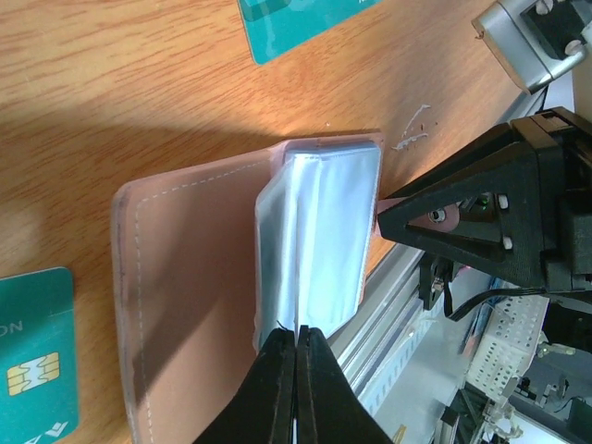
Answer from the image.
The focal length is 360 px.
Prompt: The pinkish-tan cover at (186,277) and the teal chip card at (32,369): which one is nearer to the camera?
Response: the teal chip card

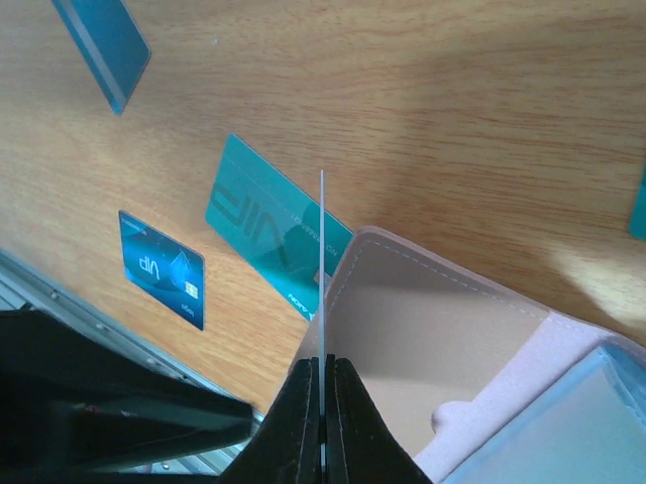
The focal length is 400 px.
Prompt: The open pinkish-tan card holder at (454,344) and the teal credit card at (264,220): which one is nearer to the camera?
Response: the open pinkish-tan card holder

